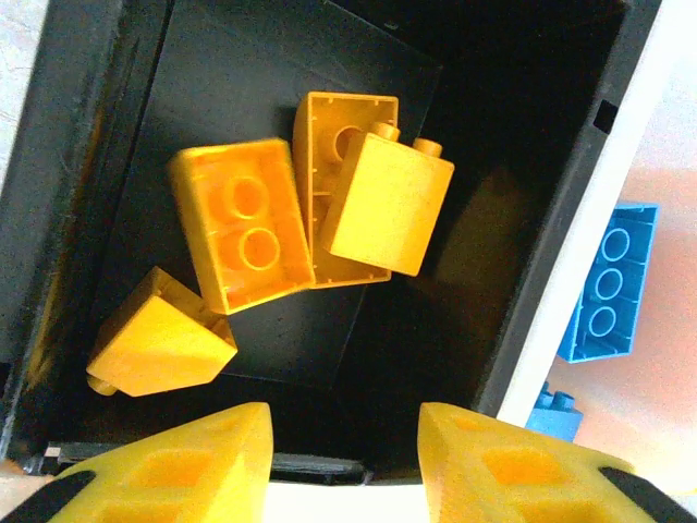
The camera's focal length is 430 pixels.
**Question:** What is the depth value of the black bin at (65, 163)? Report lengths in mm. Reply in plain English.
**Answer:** 68 millimetres or so.

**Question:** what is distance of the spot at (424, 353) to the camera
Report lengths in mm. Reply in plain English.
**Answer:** 140 millimetres, roughly.

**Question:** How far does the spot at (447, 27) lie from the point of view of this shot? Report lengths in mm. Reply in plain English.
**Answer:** 142 millimetres from the camera.

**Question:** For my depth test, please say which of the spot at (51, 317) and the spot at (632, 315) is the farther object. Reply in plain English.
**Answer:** Looks like the spot at (632, 315).

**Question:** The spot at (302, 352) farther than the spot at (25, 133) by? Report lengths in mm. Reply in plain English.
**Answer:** It's 111 millimetres deeper.

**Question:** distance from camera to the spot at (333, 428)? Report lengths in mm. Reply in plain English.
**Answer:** The camera is 161 millimetres from the spot at (333, 428).

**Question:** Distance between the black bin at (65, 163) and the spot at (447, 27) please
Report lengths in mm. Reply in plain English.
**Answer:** Roughly 125 millimetres.

